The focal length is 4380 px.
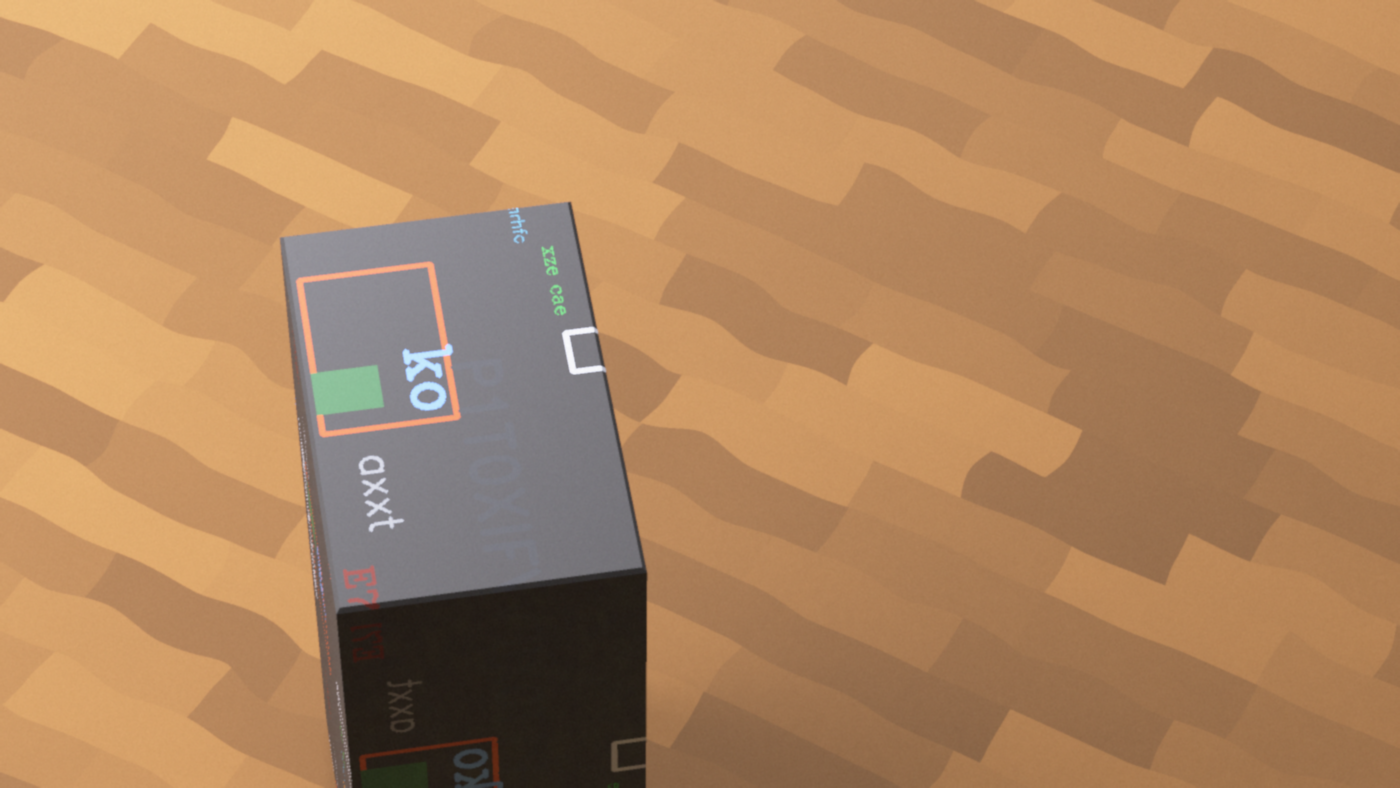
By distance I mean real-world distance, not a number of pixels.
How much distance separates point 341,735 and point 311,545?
0.058 meters

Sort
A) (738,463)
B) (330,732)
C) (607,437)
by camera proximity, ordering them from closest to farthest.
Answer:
1. (607,437)
2. (330,732)
3. (738,463)

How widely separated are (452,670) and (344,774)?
0.077m

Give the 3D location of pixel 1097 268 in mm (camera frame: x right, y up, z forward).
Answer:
(97, 31, 1065)

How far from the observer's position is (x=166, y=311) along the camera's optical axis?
3.456ft

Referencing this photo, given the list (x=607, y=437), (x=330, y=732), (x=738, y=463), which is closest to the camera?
(x=607, y=437)

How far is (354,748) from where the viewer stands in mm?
829

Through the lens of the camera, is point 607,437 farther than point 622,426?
No

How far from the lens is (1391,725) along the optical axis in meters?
0.984

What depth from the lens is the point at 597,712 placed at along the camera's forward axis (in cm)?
83.4

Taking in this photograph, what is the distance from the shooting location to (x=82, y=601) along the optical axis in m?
1.001

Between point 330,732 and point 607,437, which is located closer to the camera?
point 607,437

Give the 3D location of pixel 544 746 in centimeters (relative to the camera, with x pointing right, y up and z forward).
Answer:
(-3.0, -6.8, 84.0)

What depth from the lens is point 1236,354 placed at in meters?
1.050

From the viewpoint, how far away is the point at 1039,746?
0.980 metres

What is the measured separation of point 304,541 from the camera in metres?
1.012

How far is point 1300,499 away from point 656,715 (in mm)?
162

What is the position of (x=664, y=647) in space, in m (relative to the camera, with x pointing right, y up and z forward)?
(-0.008, -0.058, 0.995)

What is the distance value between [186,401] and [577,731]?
0.756ft

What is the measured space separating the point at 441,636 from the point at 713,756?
0.598ft

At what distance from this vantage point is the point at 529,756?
0.842 metres

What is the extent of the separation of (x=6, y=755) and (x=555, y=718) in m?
0.191
